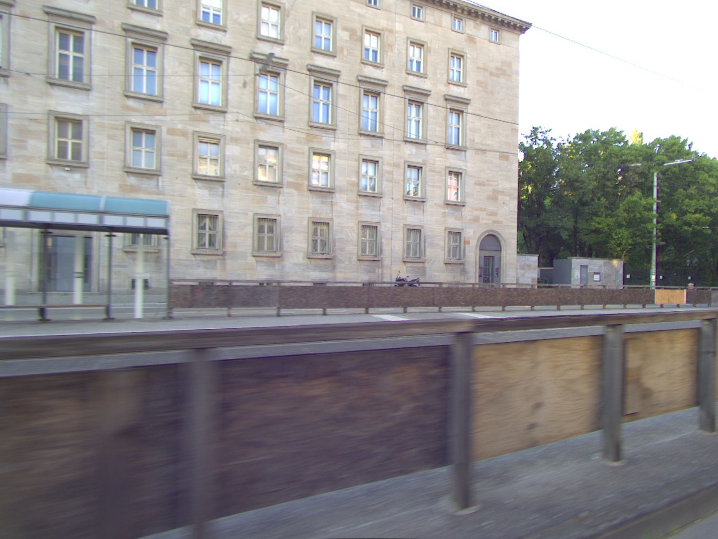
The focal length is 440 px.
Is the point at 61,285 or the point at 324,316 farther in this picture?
the point at 61,285

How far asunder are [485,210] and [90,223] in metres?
27.2

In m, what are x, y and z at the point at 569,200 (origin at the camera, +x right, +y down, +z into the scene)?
(21.91, -6.94, 45.42)

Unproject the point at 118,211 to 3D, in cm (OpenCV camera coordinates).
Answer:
(-554, -128, 1040)

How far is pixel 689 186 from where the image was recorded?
132ft

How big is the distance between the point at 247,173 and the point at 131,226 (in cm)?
1509

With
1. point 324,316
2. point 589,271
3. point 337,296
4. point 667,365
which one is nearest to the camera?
point 667,365

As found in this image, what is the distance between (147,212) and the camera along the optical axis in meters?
10.6

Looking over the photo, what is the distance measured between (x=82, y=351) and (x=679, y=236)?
4914cm

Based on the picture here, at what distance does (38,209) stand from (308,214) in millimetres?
18468

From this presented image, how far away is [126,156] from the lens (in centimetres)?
2396

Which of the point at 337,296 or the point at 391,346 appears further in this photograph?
the point at 337,296

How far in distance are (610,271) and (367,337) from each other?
3638 cm

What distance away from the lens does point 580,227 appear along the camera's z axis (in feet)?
126

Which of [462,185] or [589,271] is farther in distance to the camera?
[589,271]

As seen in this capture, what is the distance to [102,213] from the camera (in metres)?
10.3

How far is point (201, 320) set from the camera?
1128 centimetres

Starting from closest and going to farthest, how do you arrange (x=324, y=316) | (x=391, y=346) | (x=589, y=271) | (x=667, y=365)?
(x=667, y=365) → (x=391, y=346) → (x=324, y=316) → (x=589, y=271)

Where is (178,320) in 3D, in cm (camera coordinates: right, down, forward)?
(-451, 123, 1122)

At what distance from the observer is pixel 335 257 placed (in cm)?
2848

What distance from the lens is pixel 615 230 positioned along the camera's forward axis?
37.4 meters

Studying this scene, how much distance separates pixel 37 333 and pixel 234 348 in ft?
13.8

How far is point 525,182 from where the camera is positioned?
47125 mm
